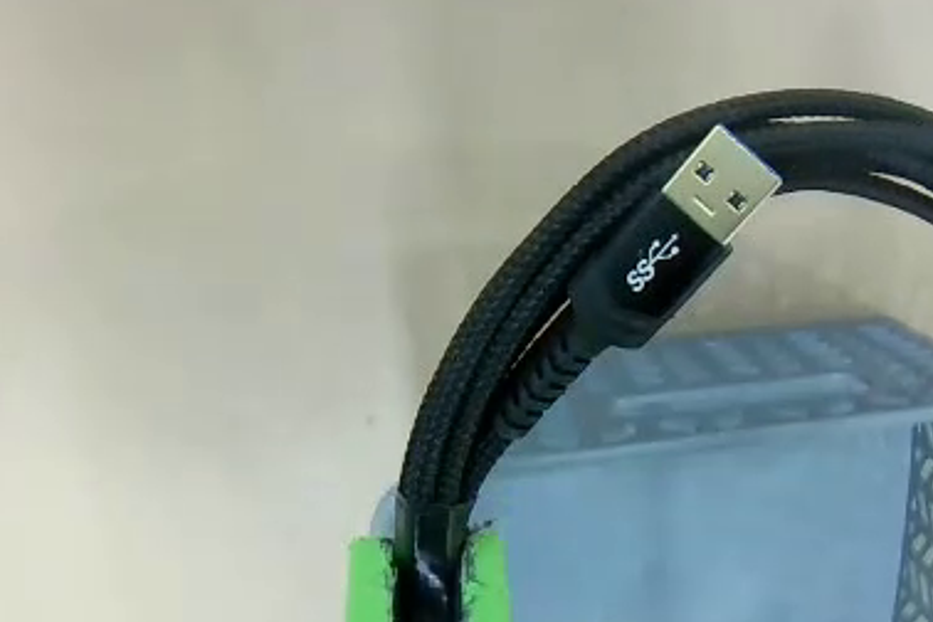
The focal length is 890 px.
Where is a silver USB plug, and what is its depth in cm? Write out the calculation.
Location: (717, 188)
Edge pixels: (689, 157), (752, 214)
Size in pixels = √((752 - 689)² + (214 - 157)²) = 85 px
True size ≈ 1.1 cm
Distance from the camera = focal length · true size / size in pixels = 890 · 1.1 / 85 = 11.5 cm
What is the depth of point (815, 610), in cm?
36.7
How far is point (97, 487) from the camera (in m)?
0.378
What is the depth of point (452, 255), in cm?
33.8
